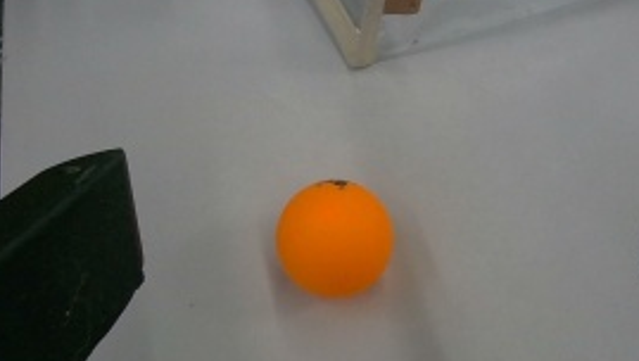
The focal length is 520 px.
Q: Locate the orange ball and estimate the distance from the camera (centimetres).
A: column 336, row 238, 16.6 cm
